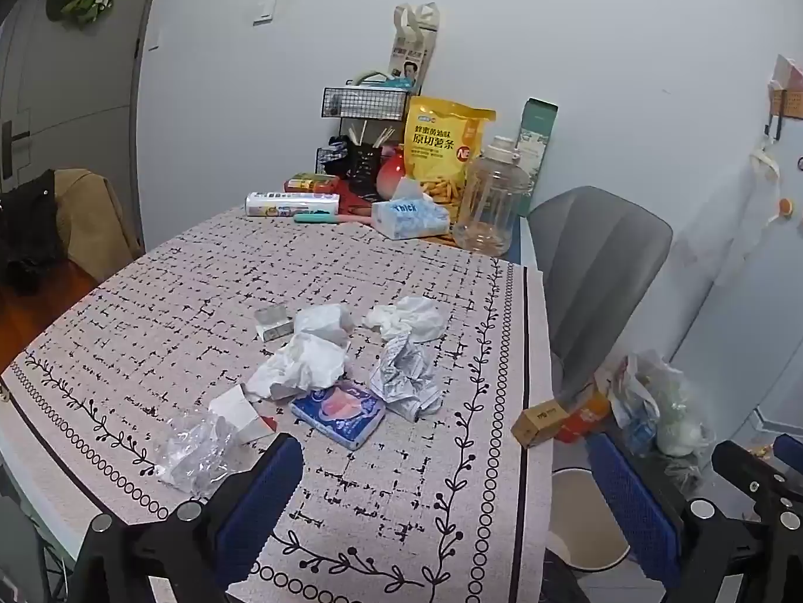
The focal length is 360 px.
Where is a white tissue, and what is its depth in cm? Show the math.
Pixel: (414, 317)
Edges: (365, 319), (444, 319)
Span in the image = 444 - 365 = 79 px
True span ≈ 9.2 cm
Distance from the camera = focal length · true span / span in the image = 360 · 9.2 / 79 = 41.9 cm
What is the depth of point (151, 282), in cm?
40.6
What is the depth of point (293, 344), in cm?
30.0
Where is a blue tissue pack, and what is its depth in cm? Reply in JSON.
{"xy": [346, 412], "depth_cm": 28.8}
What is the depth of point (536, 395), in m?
0.39
